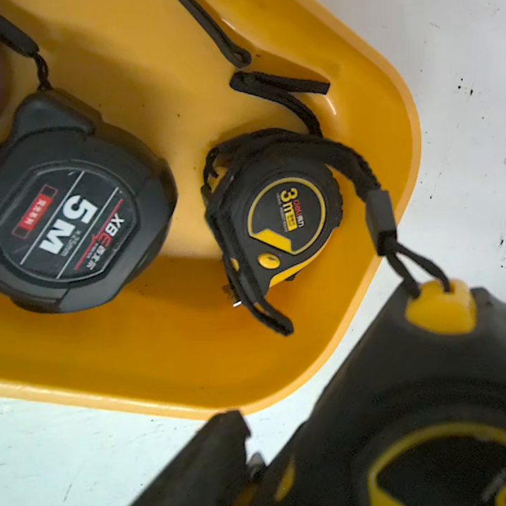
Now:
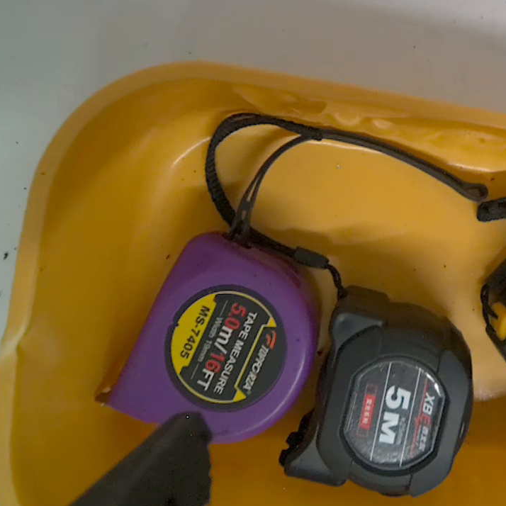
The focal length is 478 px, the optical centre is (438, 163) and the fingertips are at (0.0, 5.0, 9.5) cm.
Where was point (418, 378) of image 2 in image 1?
[112, 196]
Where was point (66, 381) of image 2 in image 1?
out of view
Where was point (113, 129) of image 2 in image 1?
out of view
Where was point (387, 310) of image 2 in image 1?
[98, 122]
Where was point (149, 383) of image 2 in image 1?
out of view
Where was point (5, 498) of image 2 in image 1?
out of view
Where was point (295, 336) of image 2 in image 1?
out of view
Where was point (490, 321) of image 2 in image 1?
[208, 180]
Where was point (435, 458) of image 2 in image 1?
[102, 280]
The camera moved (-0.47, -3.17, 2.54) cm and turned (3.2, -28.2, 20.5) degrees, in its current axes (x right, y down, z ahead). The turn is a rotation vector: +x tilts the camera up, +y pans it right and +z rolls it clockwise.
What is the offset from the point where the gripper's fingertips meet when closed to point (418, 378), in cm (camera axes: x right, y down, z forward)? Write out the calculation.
In image 1: (112, 196)
Lens distortion: small, but non-square pixels can throw off triangulation
Depth by eye ≈ 19.1 cm
Right of the camera ≈ -0.8 cm
Down from the camera ≈ 8.0 cm
From the fingertips = (right, down, depth) − fingertips = (-0.8, 8.0, 19.1) − (0.0, 5.0, 9.5) = (-0.8, 3.0, 9.6) cm
Between the fingers? no
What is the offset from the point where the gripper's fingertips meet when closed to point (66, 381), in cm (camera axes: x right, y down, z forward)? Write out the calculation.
In image 1: out of view, so can't triangulate
Depth by eye ≈ 17.2 cm
Right of the camera ≈ -13.4 cm
Down from the camera ≈ 7.4 cm
From the fingertips = (right, down, depth) − fingertips = (-13.4, 7.4, 17.2) − (0.0, 5.0, 9.5) = (-13.4, 2.4, 7.7) cm
Between the fingers? no
